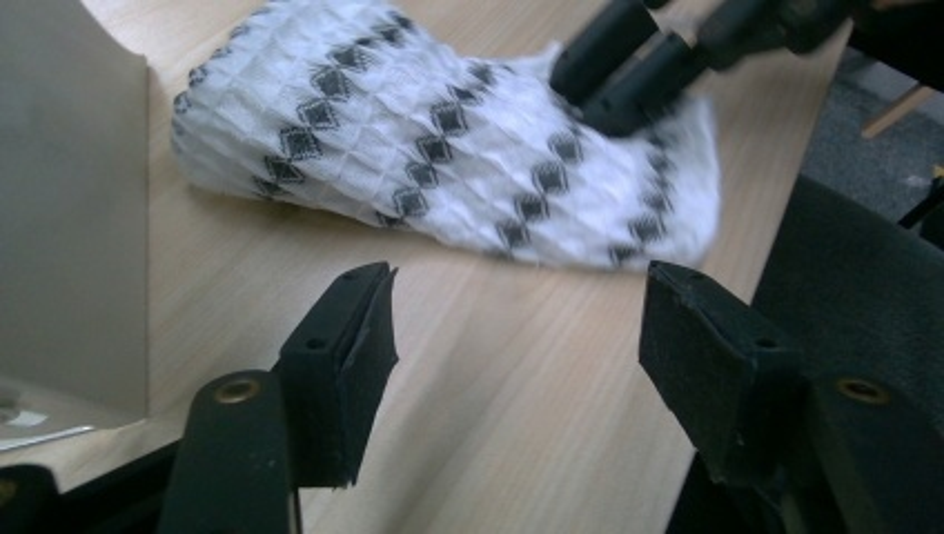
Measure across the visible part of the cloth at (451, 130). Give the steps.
Physical size ≈ 17.1 cm
Edge pixels: (193, 71), (718, 192)
Size in pixels = √((718 - 193)² + (192 - 71)²) = 539 px
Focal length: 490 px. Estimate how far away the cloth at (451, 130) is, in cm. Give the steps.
Depth = focal length × physical size / size in pixels = 490 × 17.1 / 539 = 15.5 cm
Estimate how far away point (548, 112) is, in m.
0.17
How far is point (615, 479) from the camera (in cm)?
14.1
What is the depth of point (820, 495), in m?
0.06
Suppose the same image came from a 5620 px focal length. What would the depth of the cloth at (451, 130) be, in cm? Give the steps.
Depth = focal length × physical size / size in pixels = 5620 × 17.1 / 539 = 178.3 cm
